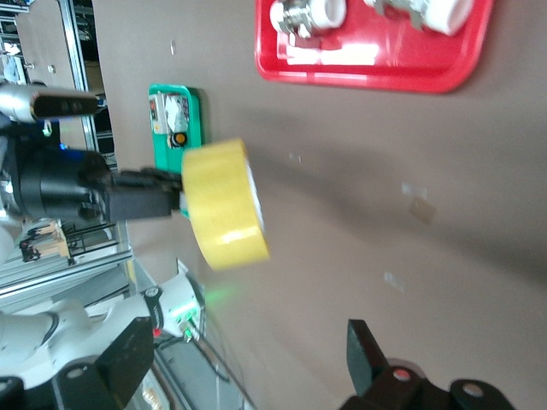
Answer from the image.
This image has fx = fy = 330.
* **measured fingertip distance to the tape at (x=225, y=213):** 15.6 cm
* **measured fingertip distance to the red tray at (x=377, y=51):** 35.0 cm
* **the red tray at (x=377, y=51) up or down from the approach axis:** up
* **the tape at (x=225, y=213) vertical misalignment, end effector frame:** 3.7 cm up
